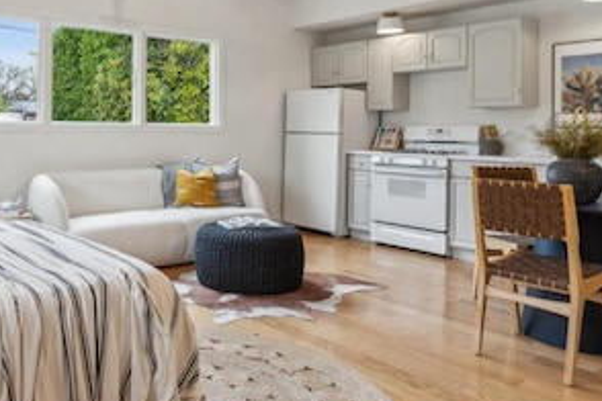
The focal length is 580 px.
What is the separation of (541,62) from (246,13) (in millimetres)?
2697

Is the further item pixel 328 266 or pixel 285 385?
pixel 328 266

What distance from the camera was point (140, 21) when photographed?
5.06 meters

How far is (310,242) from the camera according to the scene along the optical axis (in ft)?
19.2

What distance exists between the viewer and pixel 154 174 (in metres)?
5.05

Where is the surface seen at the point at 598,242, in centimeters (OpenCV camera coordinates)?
(144, 18, 343)

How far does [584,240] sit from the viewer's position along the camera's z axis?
135 inches

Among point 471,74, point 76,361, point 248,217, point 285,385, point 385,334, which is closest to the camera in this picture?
point 76,361

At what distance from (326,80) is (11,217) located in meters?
3.78

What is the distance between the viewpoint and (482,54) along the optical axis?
5560 millimetres

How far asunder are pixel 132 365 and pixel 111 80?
3694 millimetres

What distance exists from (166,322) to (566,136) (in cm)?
256

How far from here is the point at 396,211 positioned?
5.69 m

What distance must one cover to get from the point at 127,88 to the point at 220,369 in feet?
10.8

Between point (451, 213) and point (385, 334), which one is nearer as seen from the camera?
point (385, 334)

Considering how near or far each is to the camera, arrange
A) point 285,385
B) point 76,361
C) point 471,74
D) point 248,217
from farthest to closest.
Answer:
point 471,74 → point 248,217 → point 285,385 → point 76,361

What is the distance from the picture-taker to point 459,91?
5942mm

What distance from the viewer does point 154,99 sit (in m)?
5.39

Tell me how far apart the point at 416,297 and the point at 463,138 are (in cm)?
221

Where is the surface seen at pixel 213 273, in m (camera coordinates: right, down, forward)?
(-0.59, 0.48, 3.91)

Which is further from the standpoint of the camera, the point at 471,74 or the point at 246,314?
the point at 471,74

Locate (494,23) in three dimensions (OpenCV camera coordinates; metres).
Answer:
(1.62, -1.56, 5.47)

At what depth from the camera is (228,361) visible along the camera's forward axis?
2782 mm
